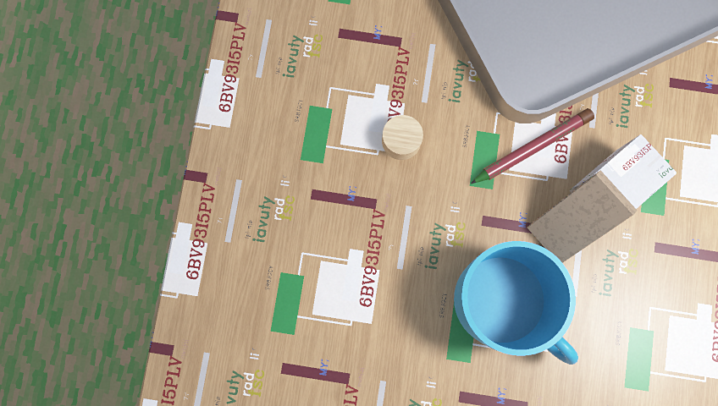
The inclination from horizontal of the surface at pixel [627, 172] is 0 degrees.
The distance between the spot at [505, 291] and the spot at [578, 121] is 18 centimetres.
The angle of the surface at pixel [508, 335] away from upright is 90 degrees.
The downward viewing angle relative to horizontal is 81 degrees.
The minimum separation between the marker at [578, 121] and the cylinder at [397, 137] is 6 centimetres.
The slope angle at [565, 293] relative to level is 88 degrees.
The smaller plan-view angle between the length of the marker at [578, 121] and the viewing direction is 59 degrees.
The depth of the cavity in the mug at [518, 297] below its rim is 7 centimetres.
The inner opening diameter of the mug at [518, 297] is 8 centimetres.
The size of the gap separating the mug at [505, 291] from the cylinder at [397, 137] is 11 centimetres.
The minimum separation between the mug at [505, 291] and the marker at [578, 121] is 7 centimetres.
